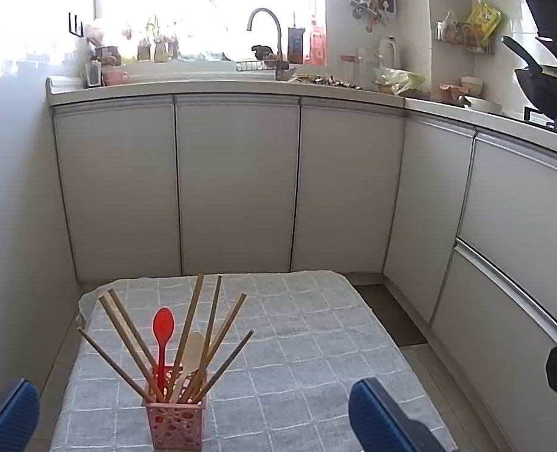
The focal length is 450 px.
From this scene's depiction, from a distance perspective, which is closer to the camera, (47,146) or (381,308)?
(47,146)

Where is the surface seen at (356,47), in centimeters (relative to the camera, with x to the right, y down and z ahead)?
(41.6, -86.1, 162.6)

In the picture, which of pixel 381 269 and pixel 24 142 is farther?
pixel 381 269

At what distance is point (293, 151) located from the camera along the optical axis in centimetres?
120.0

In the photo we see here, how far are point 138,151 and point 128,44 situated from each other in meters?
0.72

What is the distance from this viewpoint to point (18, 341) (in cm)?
68.8

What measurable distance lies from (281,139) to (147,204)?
482mm

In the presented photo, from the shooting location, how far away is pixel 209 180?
1166mm

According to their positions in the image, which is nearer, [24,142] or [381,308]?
[24,142]

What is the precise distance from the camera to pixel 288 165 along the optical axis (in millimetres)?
1211

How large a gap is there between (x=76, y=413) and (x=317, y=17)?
1.81 meters

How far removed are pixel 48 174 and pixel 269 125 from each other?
2.285ft

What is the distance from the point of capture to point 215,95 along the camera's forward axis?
1079 mm

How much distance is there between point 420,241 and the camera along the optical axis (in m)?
1.21

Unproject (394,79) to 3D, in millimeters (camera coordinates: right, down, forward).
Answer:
(502, -602, 1399)

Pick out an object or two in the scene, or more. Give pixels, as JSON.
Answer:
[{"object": "splayed chopsticks", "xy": [210, 324]}]

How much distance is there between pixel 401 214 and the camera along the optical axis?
1321mm

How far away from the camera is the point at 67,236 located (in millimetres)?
1105
